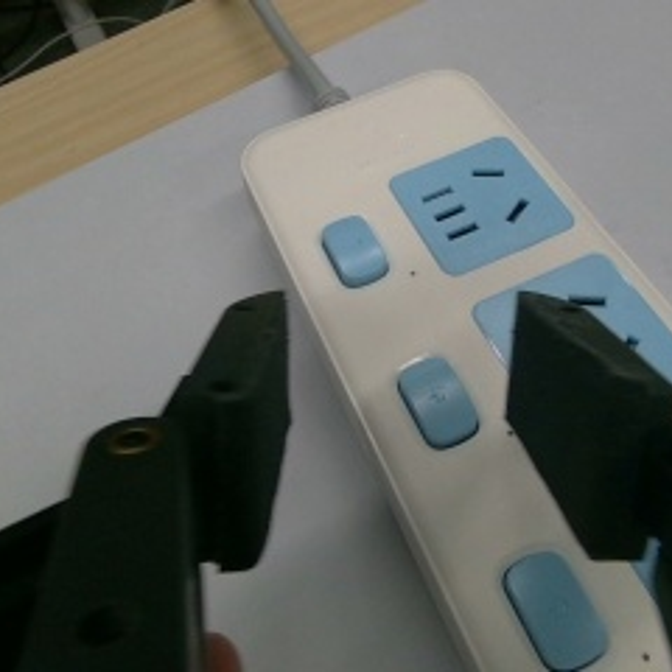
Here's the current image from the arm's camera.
Of two statements, 'the blue switch button at column 441, row 401 is left of the centre' and 'the blue switch button at column 441, row 401 is right of the centre', which is false, the second or the first?
[a] the second
[b] the first
Answer: b
With pixel columns counted from the left edge, is the centre column minus the blue switch button at column 441, row 401's column positive or negative?
[a] negative
[b] positive
Answer: a
Hit the power strip from its left side, as seen in the image: would it move toward the picture's middle?
[a] yes
[b] no
Answer: b
